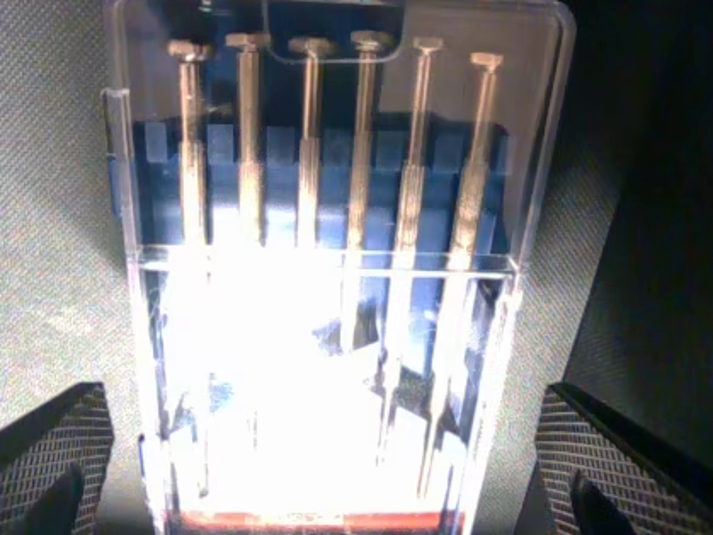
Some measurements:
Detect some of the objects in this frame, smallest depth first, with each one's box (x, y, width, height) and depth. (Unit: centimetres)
- metal drill bit: [168, 41, 45, 455], 9.1 cm
- metal drill bit: [289, 37, 45, 212], 9.3 cm
- metal drill bit: [226, 32, 45, 213], 9.9 cm
- metal drill bit: [419, 53, 85, 443], 11.4 cm

